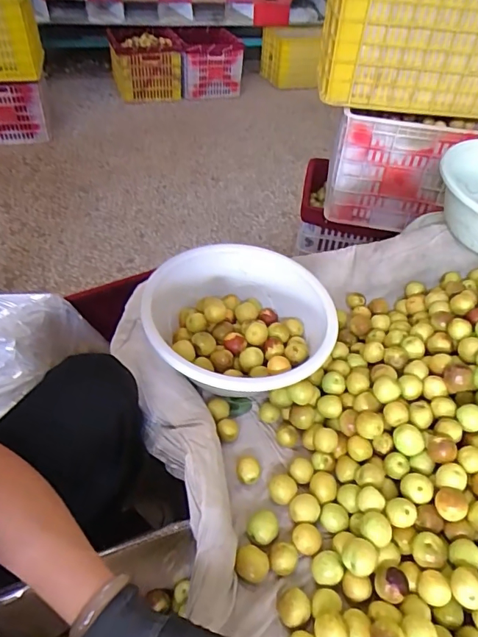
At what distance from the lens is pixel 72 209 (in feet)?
5.798

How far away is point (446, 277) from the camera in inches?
31.33

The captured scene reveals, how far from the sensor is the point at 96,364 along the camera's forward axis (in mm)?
543

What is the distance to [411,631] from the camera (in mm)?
438

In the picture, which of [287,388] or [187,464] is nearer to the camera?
[187,464]

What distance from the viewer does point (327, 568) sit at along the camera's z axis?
0.491 metres

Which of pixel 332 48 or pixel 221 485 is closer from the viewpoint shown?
pixel 221 485

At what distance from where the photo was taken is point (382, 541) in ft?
1.637

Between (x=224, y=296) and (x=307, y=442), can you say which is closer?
(x=307, y=442)

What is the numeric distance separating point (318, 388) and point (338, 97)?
78.9 cm

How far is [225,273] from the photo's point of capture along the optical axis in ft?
2.640

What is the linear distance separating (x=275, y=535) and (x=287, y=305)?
1.239 feet

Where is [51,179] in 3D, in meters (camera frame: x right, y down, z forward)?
(-0.794, -0.591, 1.930)

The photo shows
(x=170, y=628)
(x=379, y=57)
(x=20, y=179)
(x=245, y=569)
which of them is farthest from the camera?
(x=20, y=179)

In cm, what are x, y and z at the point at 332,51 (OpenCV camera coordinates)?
(20.7, -59.2, 101.1)

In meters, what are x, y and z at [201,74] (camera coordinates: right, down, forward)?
(-0.215, -1.384, 2.583)

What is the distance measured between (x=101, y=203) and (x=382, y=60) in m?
1.166

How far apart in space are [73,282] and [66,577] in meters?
1.172

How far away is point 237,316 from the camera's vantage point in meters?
0.758

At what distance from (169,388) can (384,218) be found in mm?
831

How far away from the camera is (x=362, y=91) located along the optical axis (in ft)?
3.490

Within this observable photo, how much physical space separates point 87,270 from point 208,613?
1232mm

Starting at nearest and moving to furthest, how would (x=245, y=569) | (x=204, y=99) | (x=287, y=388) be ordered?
(x=245, y=569)
(x=287, y=388)
(x=204, y=99)
